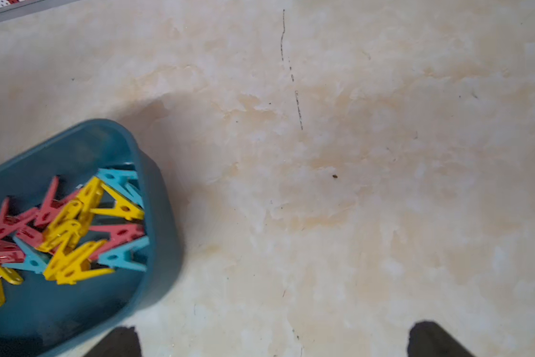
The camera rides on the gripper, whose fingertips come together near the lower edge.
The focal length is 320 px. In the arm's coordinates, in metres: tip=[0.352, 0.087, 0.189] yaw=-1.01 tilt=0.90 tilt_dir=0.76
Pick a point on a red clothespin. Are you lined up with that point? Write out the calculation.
Red clothespin: at (122, 233)
Where the gripper would land, going straight down: (324, 333)
Offset right in the image ≈ -0.184 m
Offset up in the image ≈ 0.079 m
Image right, in the arm's axes = (cos(yaw), sin(yaw)) = (cos(-1.01), sin(-1.01)) = (0.532, -0.847)
Image up, in the arm's axes = (-sin(yaw), cos(yaw)) = (0.847, 0.532)
Move = offset right × image right + offset up × image up = -0.184 × (0.532, -0.847) + 0.079 × (0.847, 0.532) = (-0.031, 0.198) m
New position = tip + move = (0.352, 0.087) + (-0.031, 0.198) = (0.321, 0.285) m
Distance to move = √((-0.031)² + 0.198²) = 0.200 m
Lined up (within 0.02 m)? 0.200 ≥ 0.02, so no
